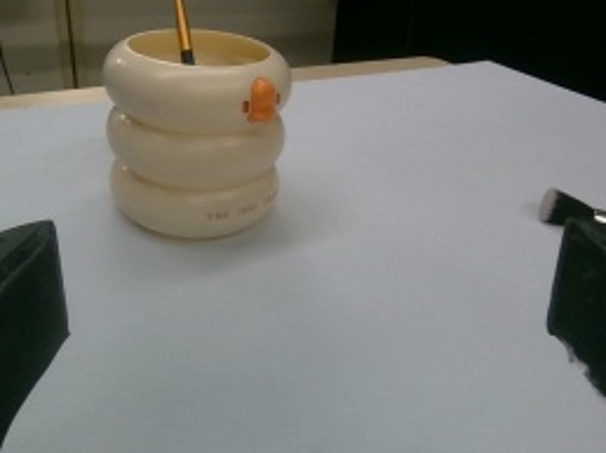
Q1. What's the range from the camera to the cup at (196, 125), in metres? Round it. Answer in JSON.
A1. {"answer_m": 0.25}

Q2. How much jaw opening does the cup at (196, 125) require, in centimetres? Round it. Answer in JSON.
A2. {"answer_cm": 9}

